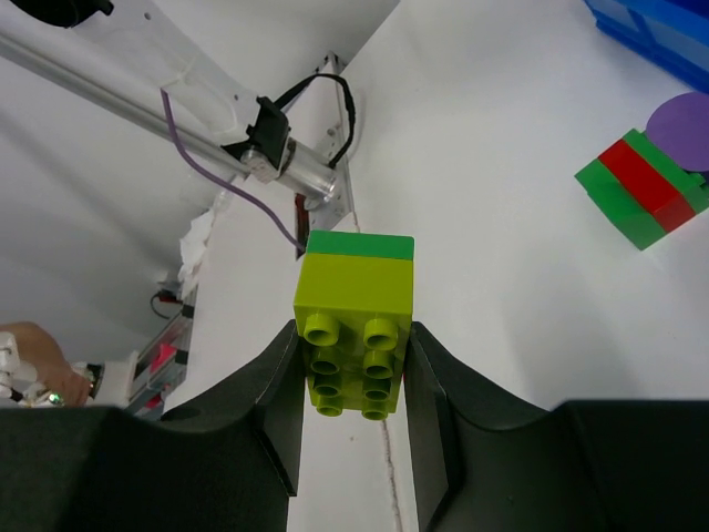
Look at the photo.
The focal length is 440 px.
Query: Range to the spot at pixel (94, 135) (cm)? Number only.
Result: 98.0
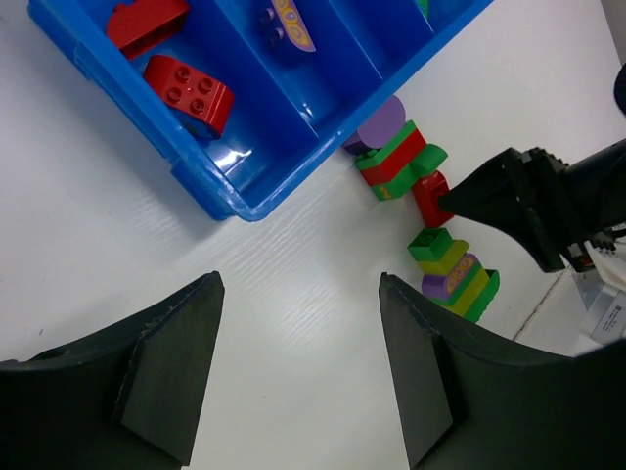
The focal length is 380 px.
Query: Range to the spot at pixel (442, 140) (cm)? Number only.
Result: 43.1
